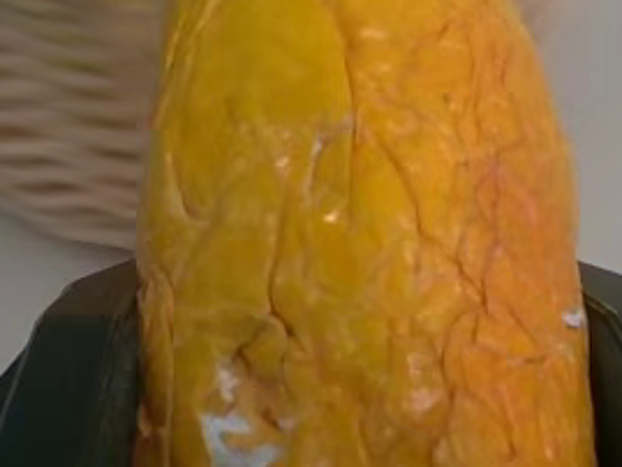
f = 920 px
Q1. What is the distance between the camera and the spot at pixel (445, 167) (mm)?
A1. I'd say 71 mm.

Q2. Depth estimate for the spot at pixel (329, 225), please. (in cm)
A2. The spot at pixel (329, 225) sits about 6.7 cm away.

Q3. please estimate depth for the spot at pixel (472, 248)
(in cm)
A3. Around 6.9 cm.

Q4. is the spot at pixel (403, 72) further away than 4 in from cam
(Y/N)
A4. N

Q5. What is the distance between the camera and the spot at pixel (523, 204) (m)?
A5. The spot at pixel (523, 204) sits about 0.075 m away.

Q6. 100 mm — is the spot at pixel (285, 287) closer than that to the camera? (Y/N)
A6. Y

